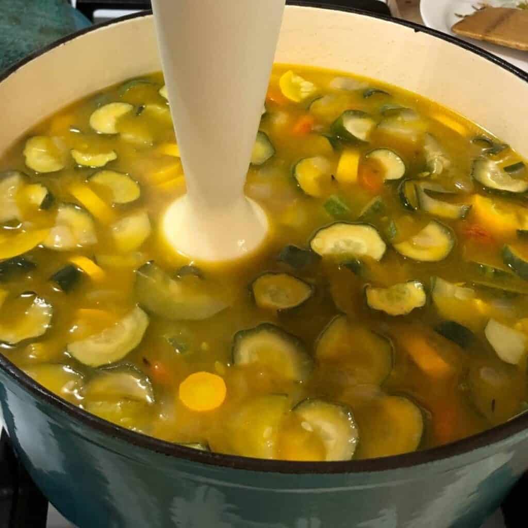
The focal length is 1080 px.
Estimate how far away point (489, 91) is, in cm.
77.9
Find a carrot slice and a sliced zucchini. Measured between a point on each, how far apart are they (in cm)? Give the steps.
Carrot slice: at (202, 392), depth ≈ 58.1 cm
Sliced zucchini: at (176, 295), depth ≈ 62.8 cm
Difference across the image ≈ 5.3 cm
Depth difference = 62.8 - 58.1 = 4.7 cm
Total distance = √(difference across the image² + depth difference²) = √(5.3² + 4.7²) = 7.1 cm
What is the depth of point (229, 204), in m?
0.643
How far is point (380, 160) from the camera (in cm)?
74.9
